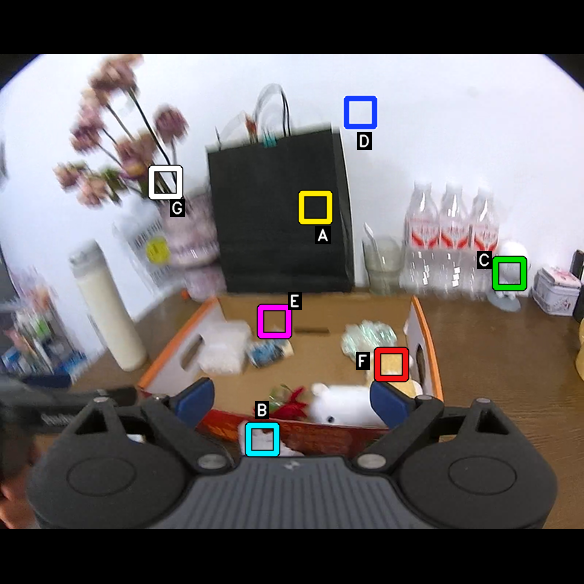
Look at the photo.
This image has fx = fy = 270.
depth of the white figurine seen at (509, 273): 0.39 m.
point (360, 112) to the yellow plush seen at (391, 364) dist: 0.43 m.
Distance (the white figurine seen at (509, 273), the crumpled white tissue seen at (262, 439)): 0.51 m.
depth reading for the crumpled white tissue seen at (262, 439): 0.22 m.
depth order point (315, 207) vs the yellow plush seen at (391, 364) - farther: Point (315, 207).
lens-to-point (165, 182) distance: 0.44 m.
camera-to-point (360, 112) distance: 0.38 m.
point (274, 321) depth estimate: 0.45 m.
